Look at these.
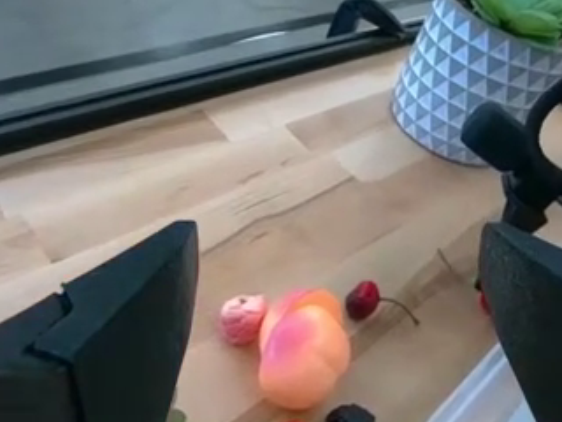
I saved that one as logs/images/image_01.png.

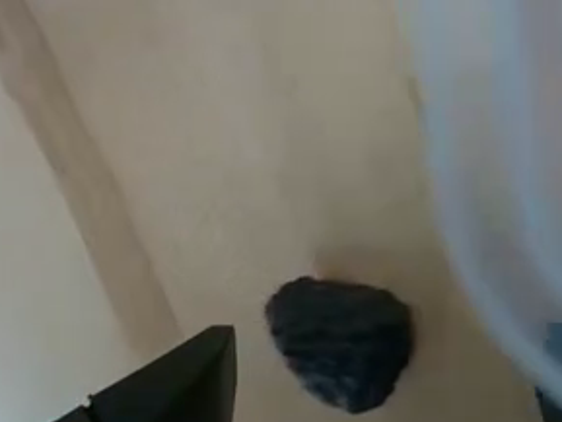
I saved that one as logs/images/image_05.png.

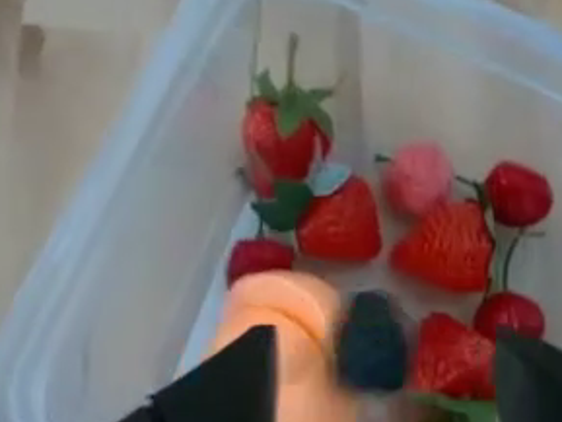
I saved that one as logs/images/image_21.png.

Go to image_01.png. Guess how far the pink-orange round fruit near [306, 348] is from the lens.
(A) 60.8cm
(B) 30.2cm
B
